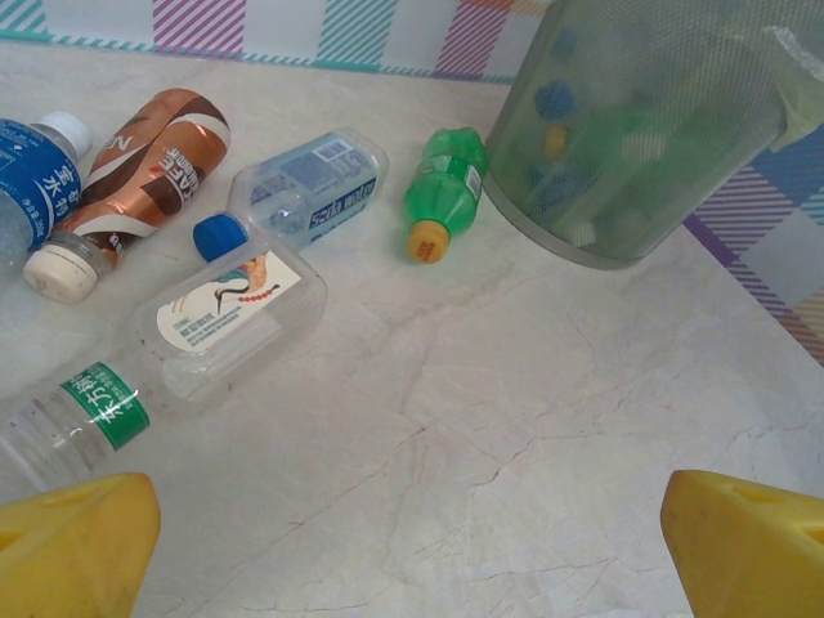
### Suppose the brown-labelled bottle near (147, 173) is pushed on its left side, camera view. Does it slide toward the blue-labelled bottle near (296, 196)?
Yes

### Viewing the camera frame through a mirror by mistake, on which side of the gripper would the blue-labelled bottle near (296, 196) seem to be, left or right?
Right

### If the image were flipped top to bottom before planning, on which side, right or left, would the white cap near (56, 271) appear?
Left

### Suppose the green bottle near (442, 198) is dragged straight away from the white cap near (56, 271). Which way does it move in the camera's view, right or left?
Right

### Suppose the picture is shown in a mirror. Does the brown-labelled bottle near (147, 173) then appear on the left?
No

